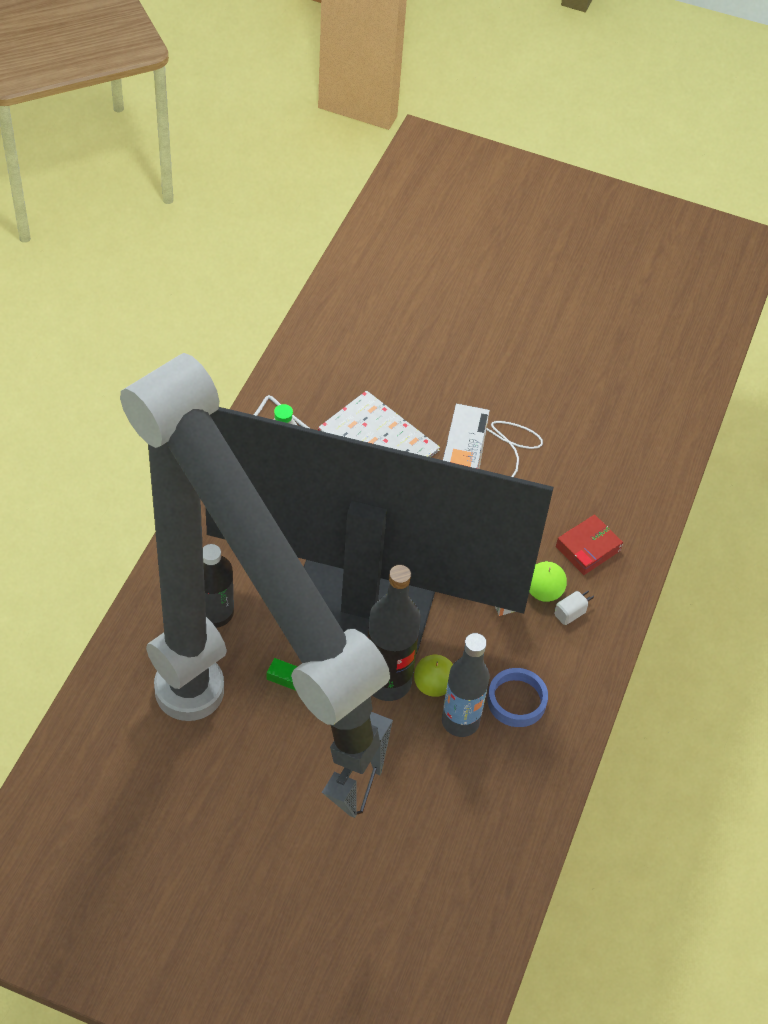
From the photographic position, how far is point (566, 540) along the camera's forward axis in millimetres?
2729

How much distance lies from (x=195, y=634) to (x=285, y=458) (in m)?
0.288

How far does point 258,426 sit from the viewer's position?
92.78 inches

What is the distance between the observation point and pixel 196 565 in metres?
2.229

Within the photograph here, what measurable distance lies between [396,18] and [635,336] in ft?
4.847

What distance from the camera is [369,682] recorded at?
1964mm

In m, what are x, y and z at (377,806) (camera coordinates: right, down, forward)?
(-0.010, 0.442, 2.453)

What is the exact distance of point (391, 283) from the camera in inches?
121.80

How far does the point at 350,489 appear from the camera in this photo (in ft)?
7.938

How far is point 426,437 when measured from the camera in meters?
2.865

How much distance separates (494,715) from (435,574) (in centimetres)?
24.0

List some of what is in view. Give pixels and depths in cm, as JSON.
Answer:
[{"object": "plug", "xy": [572, 607], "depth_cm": 264.0}, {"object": "monitor", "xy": [389, 518], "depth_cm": 245.2}]

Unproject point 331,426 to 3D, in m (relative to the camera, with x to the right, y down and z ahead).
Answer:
(-0.092, -0.150, 2.867)

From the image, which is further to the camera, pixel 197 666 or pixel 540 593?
pixel 540 593

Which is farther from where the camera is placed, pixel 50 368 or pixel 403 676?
pixel 50 368

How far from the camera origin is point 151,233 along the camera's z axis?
13.567ft

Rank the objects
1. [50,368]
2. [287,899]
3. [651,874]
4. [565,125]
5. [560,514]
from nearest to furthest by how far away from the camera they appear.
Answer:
[287,899]
[560,514]
[651,874]
[50,368]
[565,125]

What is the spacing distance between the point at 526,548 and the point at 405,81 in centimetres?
246.3
